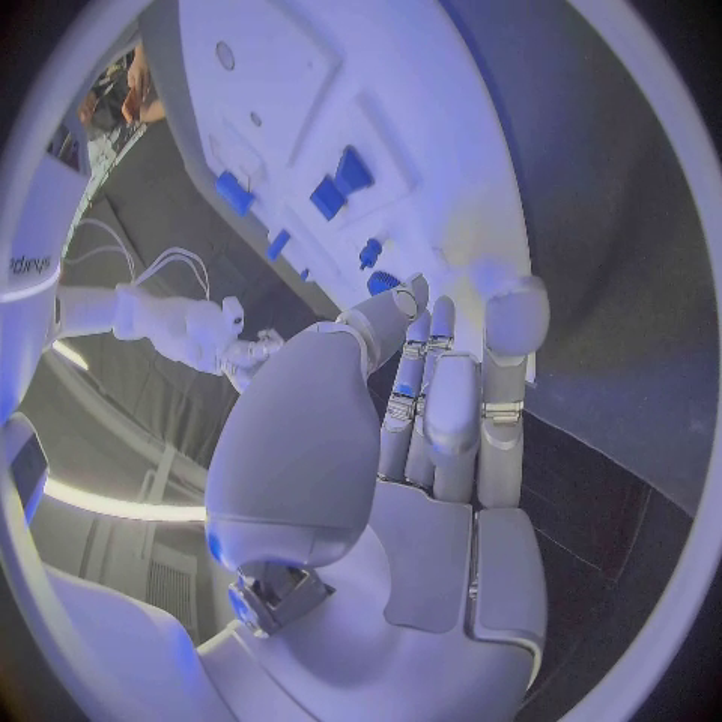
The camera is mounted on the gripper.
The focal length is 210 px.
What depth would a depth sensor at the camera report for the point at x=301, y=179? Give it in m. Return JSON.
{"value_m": 0.153}

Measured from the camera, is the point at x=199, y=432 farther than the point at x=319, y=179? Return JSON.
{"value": true}

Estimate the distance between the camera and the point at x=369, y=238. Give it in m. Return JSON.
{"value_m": 0.164}

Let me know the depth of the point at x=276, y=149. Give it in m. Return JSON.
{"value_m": 0.132}

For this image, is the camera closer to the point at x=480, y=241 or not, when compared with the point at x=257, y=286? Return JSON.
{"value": true}

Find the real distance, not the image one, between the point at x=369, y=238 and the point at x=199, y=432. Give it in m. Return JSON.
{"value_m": 1.401}

